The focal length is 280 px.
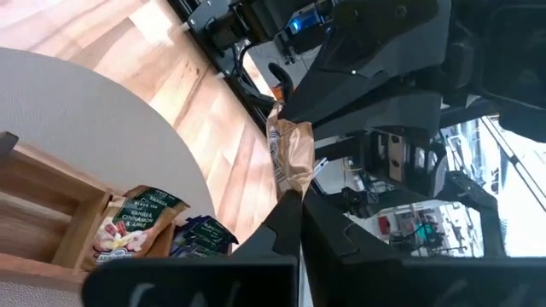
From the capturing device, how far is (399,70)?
0.13 meters

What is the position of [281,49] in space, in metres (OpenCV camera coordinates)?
(0.078, -1.402, 3.642)

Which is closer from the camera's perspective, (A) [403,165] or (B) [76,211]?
(A) [403,165]

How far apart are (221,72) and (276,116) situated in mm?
462

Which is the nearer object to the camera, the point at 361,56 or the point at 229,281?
the point at 229,281

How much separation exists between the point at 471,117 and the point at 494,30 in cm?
53.5

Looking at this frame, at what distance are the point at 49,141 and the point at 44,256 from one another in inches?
4.03

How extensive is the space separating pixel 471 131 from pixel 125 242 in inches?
193.36

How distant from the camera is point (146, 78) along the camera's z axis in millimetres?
382

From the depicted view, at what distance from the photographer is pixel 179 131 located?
16.20 inches

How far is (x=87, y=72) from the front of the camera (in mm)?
303

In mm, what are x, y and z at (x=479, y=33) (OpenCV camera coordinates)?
(102, -61, 136)

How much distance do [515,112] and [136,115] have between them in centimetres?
36.1

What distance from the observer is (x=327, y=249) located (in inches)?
2.68

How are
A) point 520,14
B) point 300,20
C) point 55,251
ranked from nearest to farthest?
point 520,14 < point 55,251 < point 300,20

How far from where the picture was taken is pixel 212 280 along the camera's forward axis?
1.33 inches

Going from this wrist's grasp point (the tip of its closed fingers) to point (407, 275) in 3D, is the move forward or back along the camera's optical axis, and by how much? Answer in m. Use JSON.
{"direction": "back", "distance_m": 0.074}

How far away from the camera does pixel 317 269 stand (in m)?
0.08

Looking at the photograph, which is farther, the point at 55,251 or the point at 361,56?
the point at 55,251

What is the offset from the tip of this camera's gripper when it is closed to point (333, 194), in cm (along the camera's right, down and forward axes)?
(17.8, 10.5, 77.5)

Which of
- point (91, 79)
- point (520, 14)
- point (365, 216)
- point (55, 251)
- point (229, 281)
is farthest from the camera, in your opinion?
point (365, 216)

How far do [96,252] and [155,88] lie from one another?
0.24 metres

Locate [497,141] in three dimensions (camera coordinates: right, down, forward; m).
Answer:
(3.030, -0.202, 3.718)

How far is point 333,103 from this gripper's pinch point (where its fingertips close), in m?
0.05

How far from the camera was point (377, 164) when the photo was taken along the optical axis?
208 millimetres

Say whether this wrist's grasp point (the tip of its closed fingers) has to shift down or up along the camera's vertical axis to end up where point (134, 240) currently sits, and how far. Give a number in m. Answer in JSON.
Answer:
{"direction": "down", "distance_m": 0.061}

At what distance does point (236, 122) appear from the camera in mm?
572
